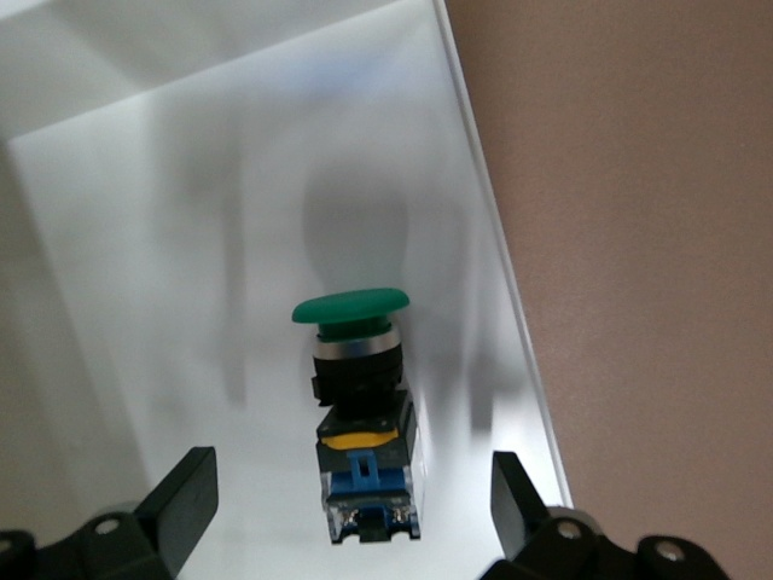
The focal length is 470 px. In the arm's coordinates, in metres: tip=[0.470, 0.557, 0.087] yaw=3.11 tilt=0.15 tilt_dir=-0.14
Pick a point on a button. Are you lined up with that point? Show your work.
Button: at (360, 410)
Going straight down, the gripper lands at: (358, 462)
Error right in the picture ≈ 0.003 m
Error up in the picture ≈ 0.022 m
Picture right, in the arm's axes = (cos(yaw), sin(yaw)) = (cos(3.11), sin(3.11)) = (-1.000, 0.032)
Picture up, in the arm's axes = (-sin(yaw), cos(yaw)) = (-0.032, -1.000)
Move = error right * picture right + error up * picture up = 0.003 * (-1.000, 0.032) + 0.022 * (-0.032, -1.000) = (-0.004, -0.022) m
Target = tip + move = (0.470, 0.557) + (-0.004, -0.022) = (0.466, 0.535) m
Length of the move = sqrt((-0.004)^2 + (-0.022)^2) = 0.022 m
Lined up (within 0.02 m)? 0.022 >= 0.02, so no
